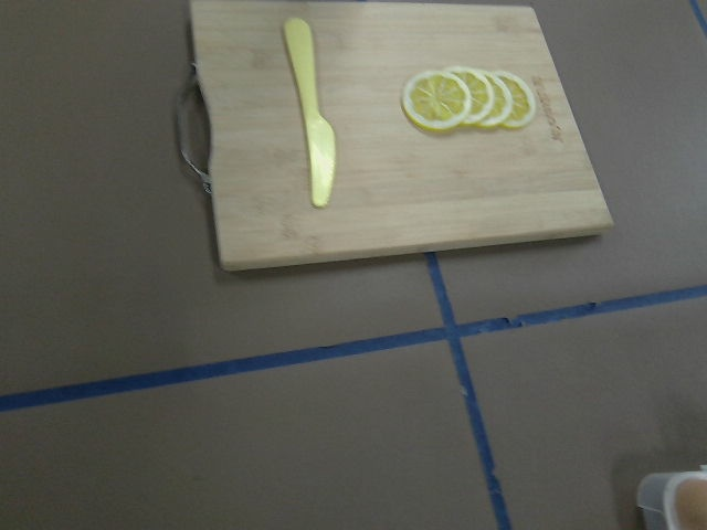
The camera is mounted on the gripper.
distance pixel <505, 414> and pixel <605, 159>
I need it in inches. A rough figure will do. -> 11 inches.
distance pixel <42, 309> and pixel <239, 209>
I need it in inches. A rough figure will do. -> 6 inches.
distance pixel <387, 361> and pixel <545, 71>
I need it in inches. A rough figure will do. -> 13 inches.
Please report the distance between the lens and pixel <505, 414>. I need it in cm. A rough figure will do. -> 39 centimeters.
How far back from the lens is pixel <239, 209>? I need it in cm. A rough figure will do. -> 39 centimeters.
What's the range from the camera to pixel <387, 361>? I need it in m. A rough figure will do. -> 0.38 meters.
